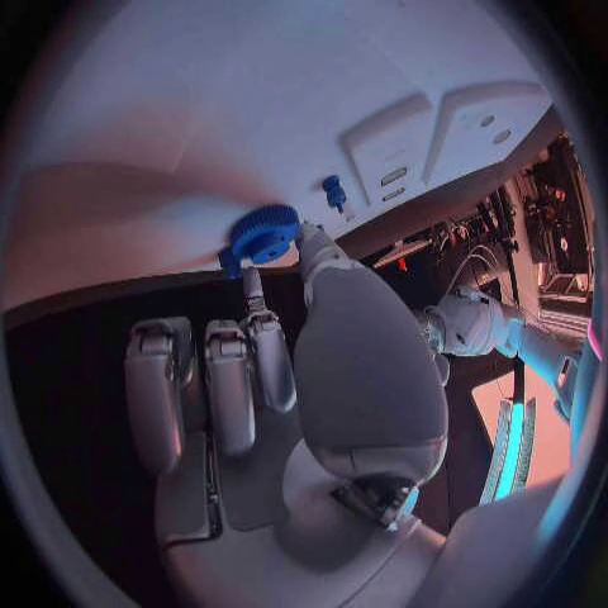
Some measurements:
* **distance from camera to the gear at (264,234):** 12.4 cm
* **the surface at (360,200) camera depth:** 15.4 cm
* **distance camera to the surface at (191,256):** 12.8 cm
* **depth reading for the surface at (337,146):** 7.9 cm
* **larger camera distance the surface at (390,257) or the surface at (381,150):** The surface at (390,257)
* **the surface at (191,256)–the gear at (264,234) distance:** 6.6 cm
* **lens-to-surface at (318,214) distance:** 15.6 cm
